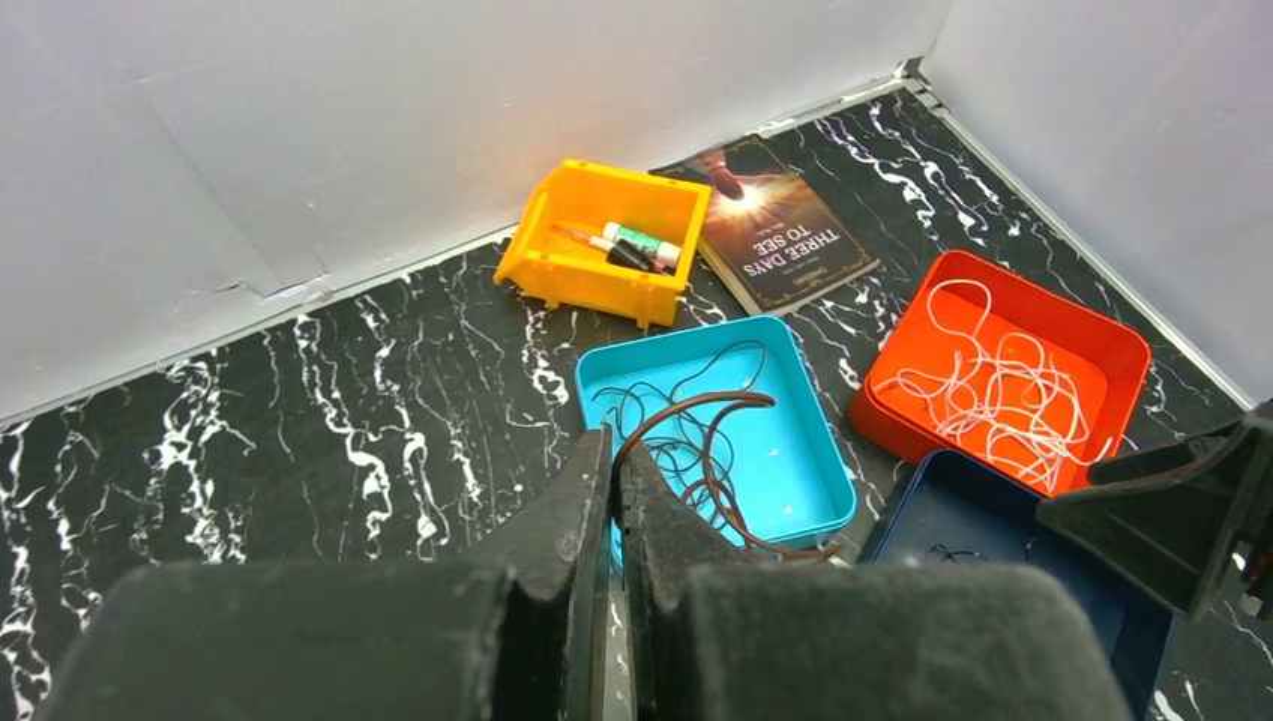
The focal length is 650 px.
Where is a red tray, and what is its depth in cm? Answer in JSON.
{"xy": [1098, 352], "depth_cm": 56.6}
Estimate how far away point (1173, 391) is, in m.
0.573
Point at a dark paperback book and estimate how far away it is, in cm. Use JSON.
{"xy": [784, 254], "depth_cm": 63.7}
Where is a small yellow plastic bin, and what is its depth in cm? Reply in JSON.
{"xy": [590, 194], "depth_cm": 62.9}
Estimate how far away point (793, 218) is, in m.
0.662
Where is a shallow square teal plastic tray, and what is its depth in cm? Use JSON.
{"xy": [793, 481], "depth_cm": 53.6}
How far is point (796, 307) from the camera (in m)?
0.615
